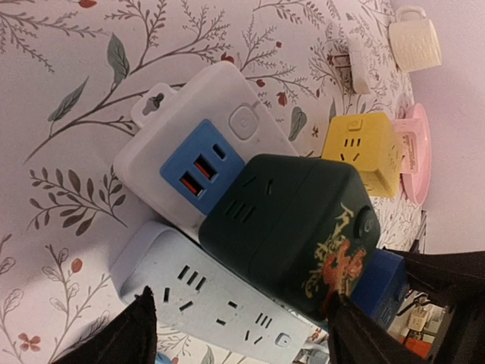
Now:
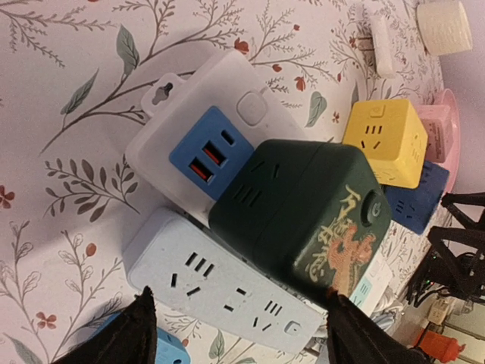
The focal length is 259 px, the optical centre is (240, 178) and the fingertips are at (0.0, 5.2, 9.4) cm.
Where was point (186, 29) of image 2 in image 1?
[176, 41]
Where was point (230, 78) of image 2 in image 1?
[223, 91]
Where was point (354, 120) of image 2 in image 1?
[332, 134]
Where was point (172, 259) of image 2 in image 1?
[164, 273]
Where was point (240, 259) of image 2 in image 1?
[232, 272]
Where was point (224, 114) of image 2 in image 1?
[216, 128]
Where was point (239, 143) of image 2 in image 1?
[230, 157]
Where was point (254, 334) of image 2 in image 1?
[246, 347]
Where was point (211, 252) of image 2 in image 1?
[203, 266]
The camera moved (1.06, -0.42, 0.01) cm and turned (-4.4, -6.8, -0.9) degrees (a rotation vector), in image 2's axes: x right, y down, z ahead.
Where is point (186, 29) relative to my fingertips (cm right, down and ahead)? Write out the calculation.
Same point in image 1: (176, 41)
Lens distortion: noticeable, but triangulation still works here
With the camera's turn undone = (176, 41) rotated by (4.4, 6.8, 0.9) degrees = (208, 17)
Shift in x = 208 - 186 = 22 px
Pixels from centre = 208 - 240 = -32 px
Depth = (focal length · move right - pixels from centre · move ahead) / shift = (259 · 1.06 - (-32) · 0.01) / 22 = (274.54 - (-0.32)) / 22 = 274.86 / 22 = 12.5 cm
Right of the camera ≈ -3.0 cm
Down from the camera ≈ -8.3 cm
From the fingertips = (right, down, depth) - fingertips = (-3.0, -8.3, 12.5) - (0.0, 5.2, 9.4) = (-3.0, -13.5, 3.1) cm
Would closing now pinch that exact spot? no
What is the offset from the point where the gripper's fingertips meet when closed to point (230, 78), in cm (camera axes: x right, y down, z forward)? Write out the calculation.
Same point in image 1: (223, 91)
Lens distortion: small
With the camera's turn undone = (223, 91) rotated by (4.4, 6.8, 0.9) degrees = (255, 68)
Shift in x = 255 - 230 = 25 px
Pixels from centre = 255 - 240 = 15 px
Depth = (focal length · move right - pixels from centre · move ahead) / shift = (259 · 1.06 - 15 · 0.01) / 25 = (274.54 - 0.15) / 25 = 274.39 / 25 = 11.0 cm
Right of the camera ≈ -0.4 cm
Down from the camera ≈ -4.5 cm
From the fingertips = (right, down, depth) - fingertips = (-0.4, -4.5, 11.0) - (0.0, 5.2, 9.4) = (-0.4, -9.7, 1.6) cm
Would closing now pinch that exact spot? no
